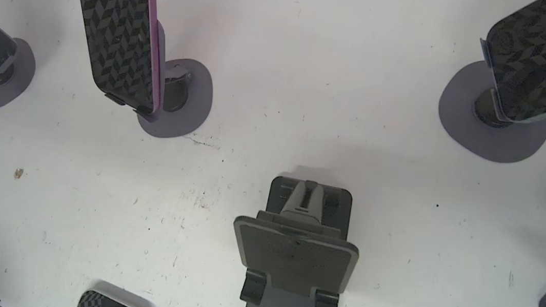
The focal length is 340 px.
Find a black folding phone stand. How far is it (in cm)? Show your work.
Location: (299, 254)
Edges: (236, 237), (351, 272)
Span in pixels = √((351 - 236)² + (272 - 237)²) = 120 px
True span ≈ 6.5 cm
Depth = focal length × true span / span in pixels = 340 × 6.5 / 120 = 18.4 cm
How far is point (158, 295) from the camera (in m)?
0.301
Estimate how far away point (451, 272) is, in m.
0.263
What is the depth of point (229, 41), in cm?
36.1
